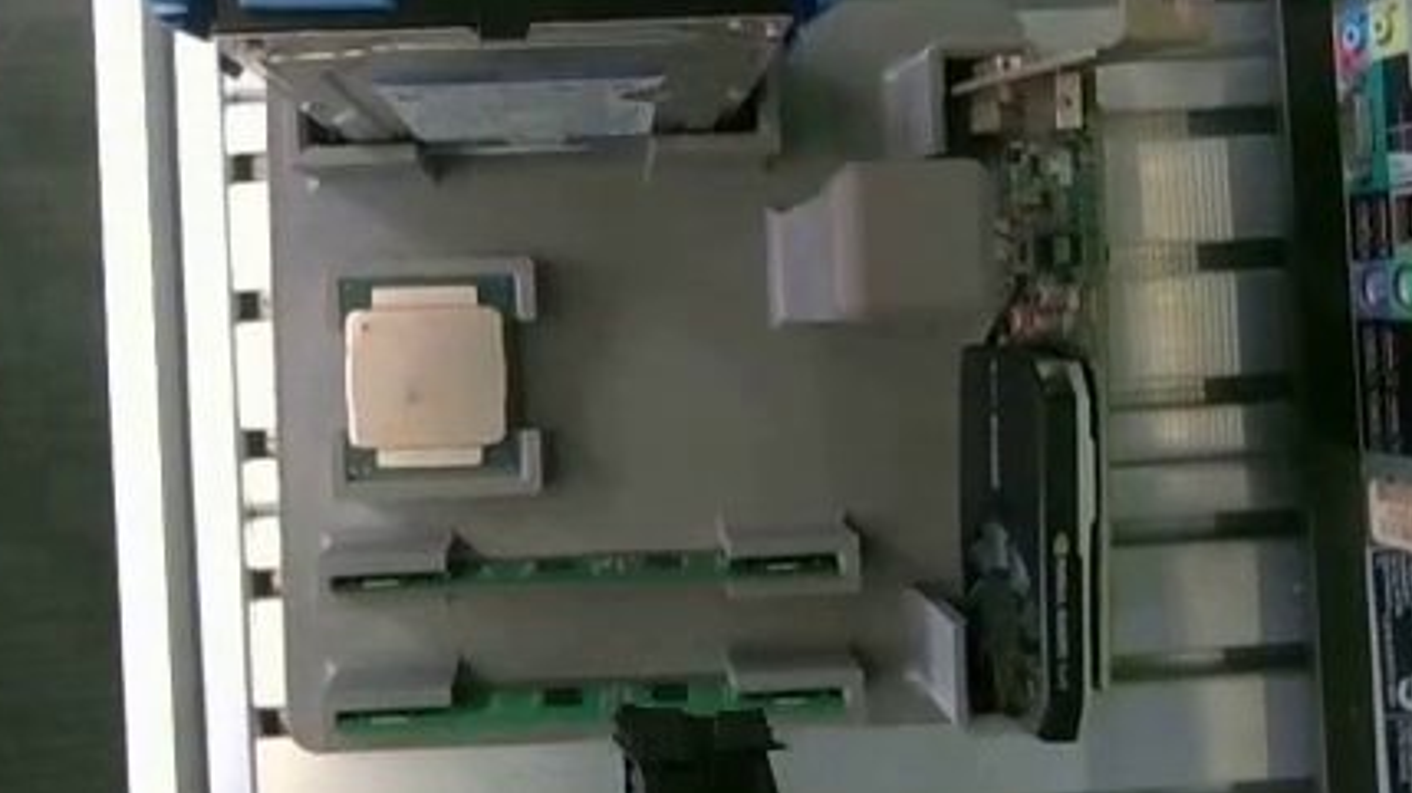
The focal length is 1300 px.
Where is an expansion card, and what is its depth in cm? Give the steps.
Pixel: (1031, 528)
Endpoints: (1030, 80), (1036, 732)
Apparent span = √((1036 - 1030)² + (732 - 80)²) = 652 px
Physical span ≈ 15.4 cm
Distance = focal length × physical span / apparent span = 1300 × 15.4 / 652 = 30.7 cm
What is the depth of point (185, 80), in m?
0.375
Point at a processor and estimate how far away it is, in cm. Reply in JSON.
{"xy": [436, 370], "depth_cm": 35.2}
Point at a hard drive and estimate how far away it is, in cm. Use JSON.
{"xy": [505, 14], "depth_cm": 22.2}
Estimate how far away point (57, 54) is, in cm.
121.7
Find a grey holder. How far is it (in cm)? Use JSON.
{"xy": [673, 426], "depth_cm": 36.7}
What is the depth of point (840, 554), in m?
0.347
